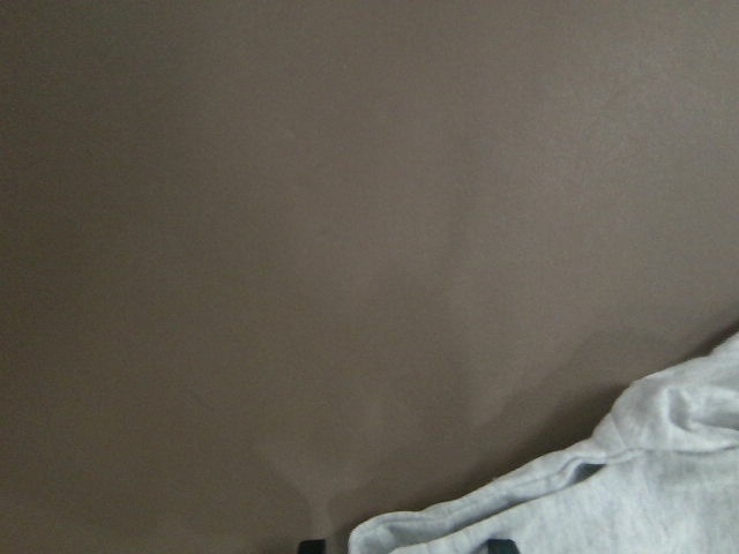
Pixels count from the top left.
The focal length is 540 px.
Q: From where this photo was taken, how far away is the spot at pixel (602, 191)? I need it in cm. Digits only.
A: 18.2
Q: From where this photo was taken, how far away is the spot at pixel (733, 528)? I need it in cm. Digits only.
A: 17.2
Q: From where this photo was taken, how far away is the spot at pixel (249, 299)? I need it in cm. Digits only.
A: 15.8
Q: From where this photo was taken, how far away is the spot at pixel (618, 329)? I need it in cm. Digits only.
A: 18.2
Q: From where this photo was taken, how far away is the spot at pixel (225, 312)? I need it in cm. Digits only.
A: 15.7
Q: From where this photo was taken, how far away is the spot at pixel (560, 67)? I need it in cm. Digits only.
A: 17.9
